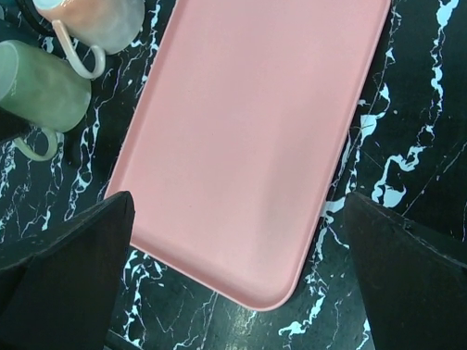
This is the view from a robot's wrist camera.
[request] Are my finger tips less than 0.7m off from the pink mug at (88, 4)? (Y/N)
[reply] Y
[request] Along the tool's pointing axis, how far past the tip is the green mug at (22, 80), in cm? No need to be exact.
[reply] 21cm
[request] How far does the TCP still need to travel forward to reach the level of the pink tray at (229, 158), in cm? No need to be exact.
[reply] 13cm
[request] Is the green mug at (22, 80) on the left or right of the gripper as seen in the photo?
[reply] left
